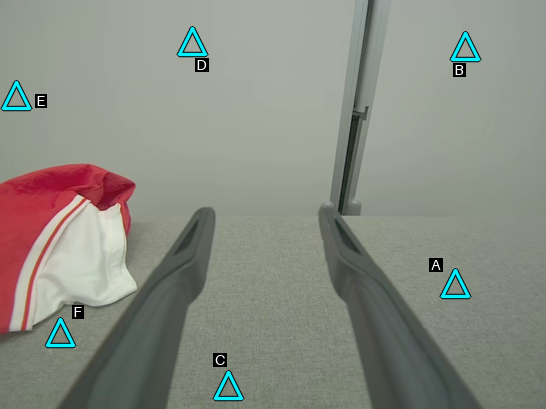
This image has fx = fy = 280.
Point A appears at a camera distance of 30.1 cm.
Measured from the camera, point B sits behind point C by 45.7 cm.
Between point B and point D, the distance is 65.0 cm.
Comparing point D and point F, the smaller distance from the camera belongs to point F.
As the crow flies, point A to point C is 26.8 cm.
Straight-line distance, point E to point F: 68.7 cm.
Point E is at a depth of 63.9 cm.
